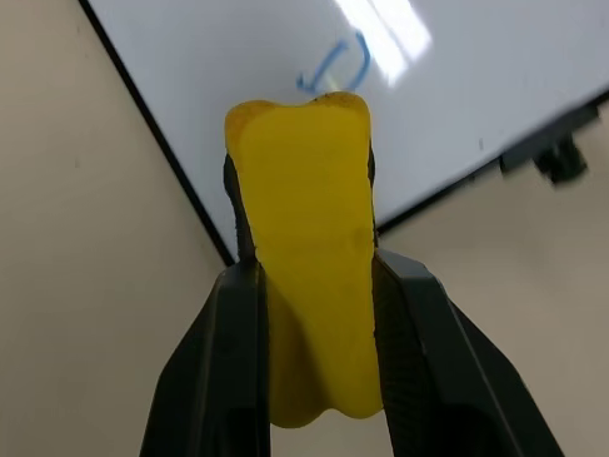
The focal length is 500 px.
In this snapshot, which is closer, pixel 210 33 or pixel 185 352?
pixel 185 352

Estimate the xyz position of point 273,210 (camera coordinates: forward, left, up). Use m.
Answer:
(0.093, 0.006, 0.003)

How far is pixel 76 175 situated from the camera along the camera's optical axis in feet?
0.658

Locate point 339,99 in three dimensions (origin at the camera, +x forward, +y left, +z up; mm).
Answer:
(104, -7, 27)

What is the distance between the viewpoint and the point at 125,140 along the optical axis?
0.210m

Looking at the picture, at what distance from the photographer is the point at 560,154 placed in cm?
17.4

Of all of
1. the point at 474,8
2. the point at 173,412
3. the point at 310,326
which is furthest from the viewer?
the point at 474,8

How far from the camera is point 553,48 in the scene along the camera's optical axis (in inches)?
6.95

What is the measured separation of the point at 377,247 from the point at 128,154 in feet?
0.472

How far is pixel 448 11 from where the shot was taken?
0.183 m

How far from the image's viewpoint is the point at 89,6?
8.34 inches

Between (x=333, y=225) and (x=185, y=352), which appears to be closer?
(x=185, y=352)

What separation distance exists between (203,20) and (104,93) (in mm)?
55

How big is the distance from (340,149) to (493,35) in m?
0.116

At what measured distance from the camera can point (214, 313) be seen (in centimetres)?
7.5

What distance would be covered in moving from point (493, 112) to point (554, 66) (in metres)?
0.024

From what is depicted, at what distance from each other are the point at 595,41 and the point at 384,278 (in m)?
0.141

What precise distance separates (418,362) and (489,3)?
0.512ft

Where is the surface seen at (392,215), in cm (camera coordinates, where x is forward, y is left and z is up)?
(19.1, -3.3, 0.5)

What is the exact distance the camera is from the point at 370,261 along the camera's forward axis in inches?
3.73

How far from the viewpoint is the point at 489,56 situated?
0.181 meters

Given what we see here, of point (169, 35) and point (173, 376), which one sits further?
point (169, 35)

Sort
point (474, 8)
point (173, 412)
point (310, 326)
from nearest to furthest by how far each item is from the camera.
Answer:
1. point (173, 412)
2. point (310, 326)
3. point (474, 8)
